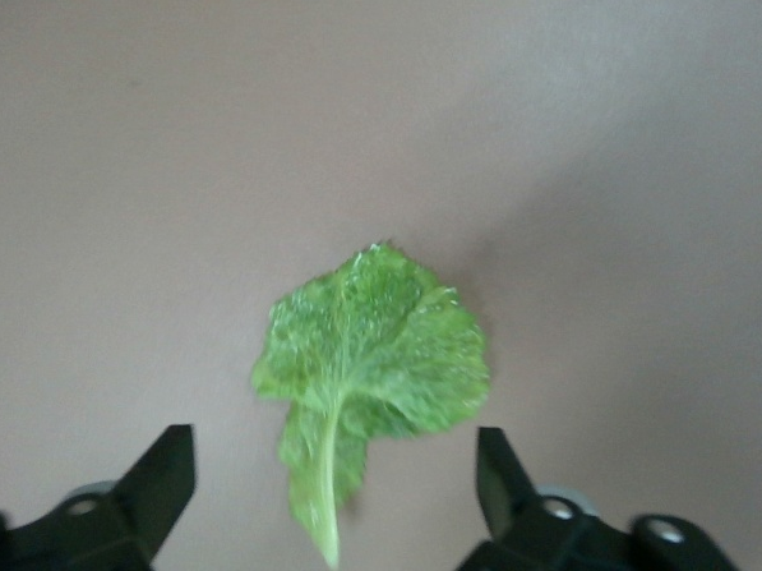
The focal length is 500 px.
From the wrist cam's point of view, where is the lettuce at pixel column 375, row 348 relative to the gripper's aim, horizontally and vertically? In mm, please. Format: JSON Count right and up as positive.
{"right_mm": 15, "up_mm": 9}
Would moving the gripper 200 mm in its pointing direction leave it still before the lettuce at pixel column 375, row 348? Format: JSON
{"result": false}
